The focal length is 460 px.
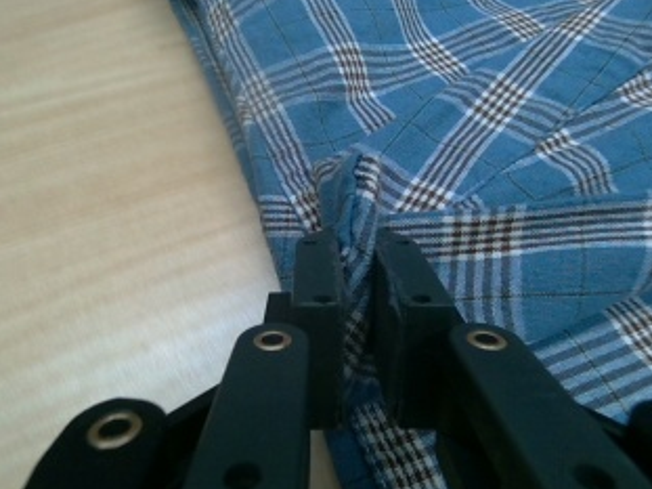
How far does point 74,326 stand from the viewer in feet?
0.383

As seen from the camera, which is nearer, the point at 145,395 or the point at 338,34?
the point at 145,395

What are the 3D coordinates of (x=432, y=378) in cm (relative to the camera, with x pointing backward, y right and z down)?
(-7.8, 1.8, 2.3)

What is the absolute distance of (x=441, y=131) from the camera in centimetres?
14.2

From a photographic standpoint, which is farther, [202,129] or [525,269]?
[202,129]

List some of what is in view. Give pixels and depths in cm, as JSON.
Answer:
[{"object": "table", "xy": [32, 173], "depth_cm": 14.7}, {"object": "shirt", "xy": [535, 131], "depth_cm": 14.7}]

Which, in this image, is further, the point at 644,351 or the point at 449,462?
the point at 644,351

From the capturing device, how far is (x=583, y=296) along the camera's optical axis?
0.326ft

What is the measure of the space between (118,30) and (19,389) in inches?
5.98

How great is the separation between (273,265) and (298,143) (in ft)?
0.126

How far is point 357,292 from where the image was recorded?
9.5 cm

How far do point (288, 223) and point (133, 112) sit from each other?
90 mm

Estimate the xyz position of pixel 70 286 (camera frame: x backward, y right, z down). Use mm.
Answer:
(-123, -71, 12)

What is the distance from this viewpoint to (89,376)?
10.9 cm

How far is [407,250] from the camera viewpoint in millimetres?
93

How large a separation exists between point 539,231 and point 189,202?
0.096 m

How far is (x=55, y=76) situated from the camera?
0.175 metres

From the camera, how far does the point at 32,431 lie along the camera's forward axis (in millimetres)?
103
